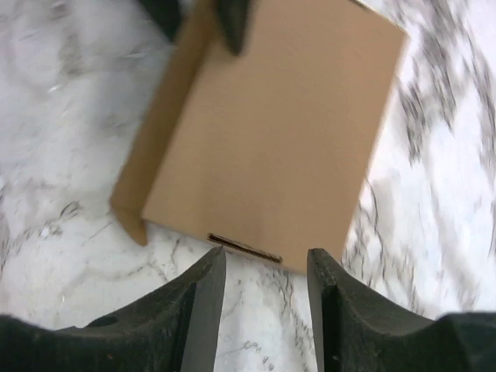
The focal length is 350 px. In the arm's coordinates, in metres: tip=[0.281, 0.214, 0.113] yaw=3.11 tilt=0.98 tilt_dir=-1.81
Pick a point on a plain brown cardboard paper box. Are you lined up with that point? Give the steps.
Plain brown cardboard paper box: at (251, 149)
Spot straight below the gripper: (235, 248)
Gap right in the picture ~ 0.009 m
Gap up in the picture ~ 0.063 m
Picture right, in the arm's axes = (cos(yaw), sin(yaw)) = (cos(3.11), sin(3.11)) = (-1.000, 0.032)
Picture up, in the arm's axes = (-sin(yaw), cos(yaw)) = (-0.032, -1.000)
Move = gap right * picture right + gap up * picture up = 0.009 * (-1.000, 0.032) + 0.063 * (-0.032, -1.000) = (-0.011, -0.063) m
Target = tip + move = (0.281, 0.214) + (-0.011, -0.063) = (0.270, 0.151) m
Distance to move = sqrt((-0.011)**2 + (-0.063)**2) = 0.064 m
Lined up (within 0.02 m)? 0.064 >= 0.02, so no
